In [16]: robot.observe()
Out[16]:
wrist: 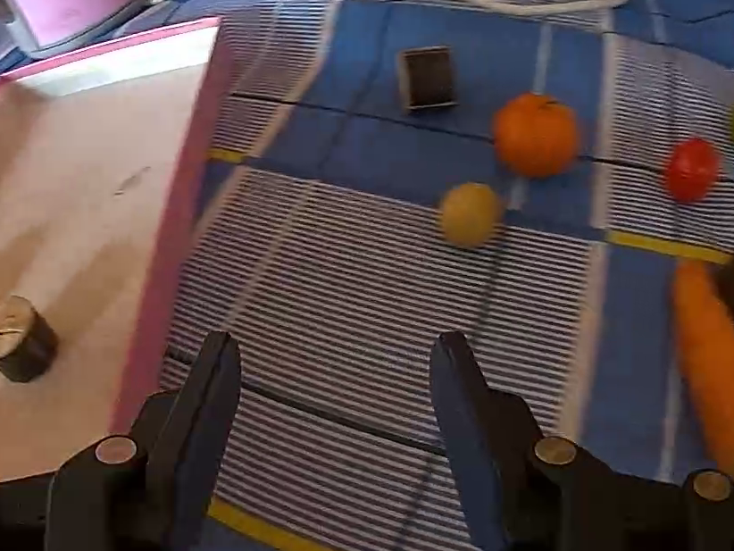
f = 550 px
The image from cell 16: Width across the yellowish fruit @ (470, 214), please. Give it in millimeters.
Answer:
around 26 millimetres
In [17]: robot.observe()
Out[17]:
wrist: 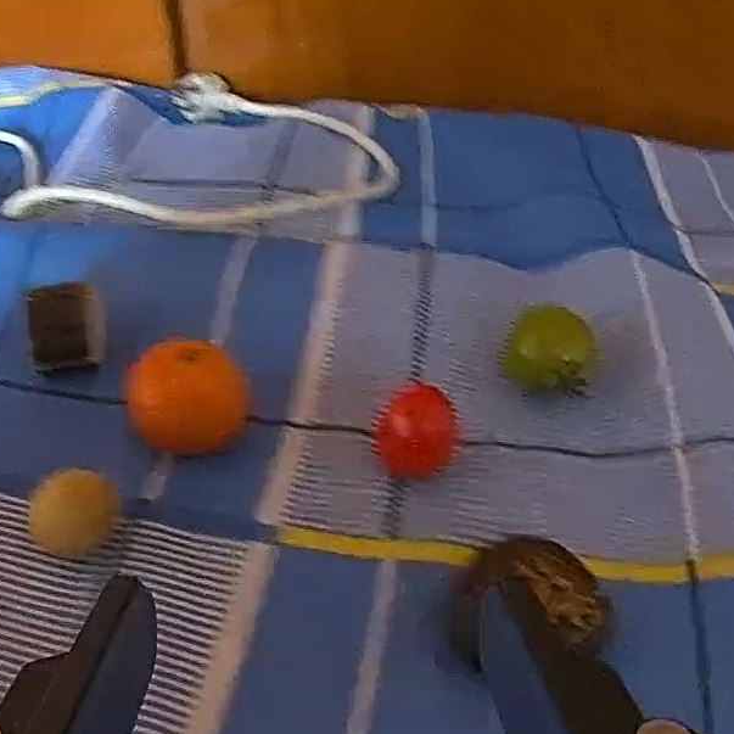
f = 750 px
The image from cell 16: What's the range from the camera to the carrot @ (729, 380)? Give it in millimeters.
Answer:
around 137 millimetres
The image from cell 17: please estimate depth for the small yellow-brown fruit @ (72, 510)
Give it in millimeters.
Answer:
around 204 millimetres
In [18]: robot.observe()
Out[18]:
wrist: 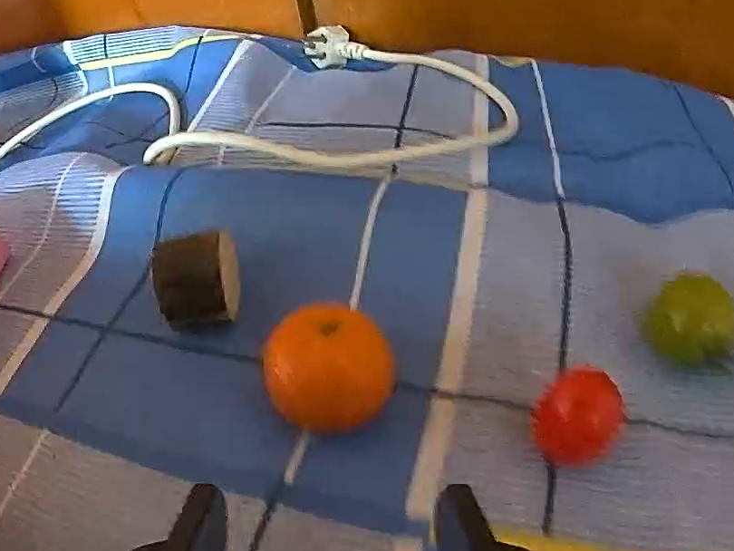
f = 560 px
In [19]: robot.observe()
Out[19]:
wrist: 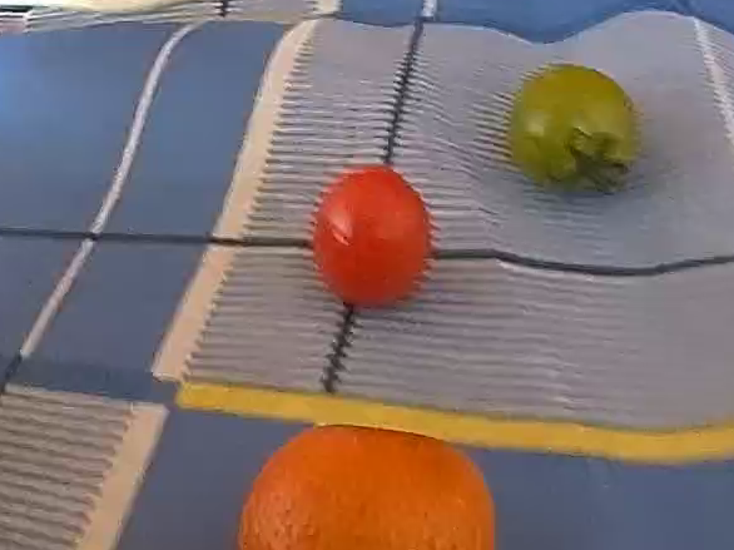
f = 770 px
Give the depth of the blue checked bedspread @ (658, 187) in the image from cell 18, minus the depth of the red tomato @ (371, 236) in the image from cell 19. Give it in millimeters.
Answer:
61 millimetres
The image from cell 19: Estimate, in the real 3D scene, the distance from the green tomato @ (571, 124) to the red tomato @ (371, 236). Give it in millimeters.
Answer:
around 58 millimetres
